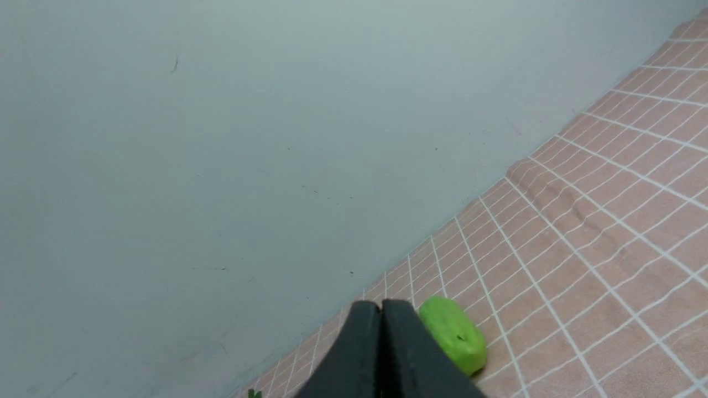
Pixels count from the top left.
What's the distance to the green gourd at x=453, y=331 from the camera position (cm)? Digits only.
45.7
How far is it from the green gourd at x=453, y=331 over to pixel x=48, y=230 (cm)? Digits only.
49.1
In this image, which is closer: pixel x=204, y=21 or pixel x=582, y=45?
pixel x=204, y=21
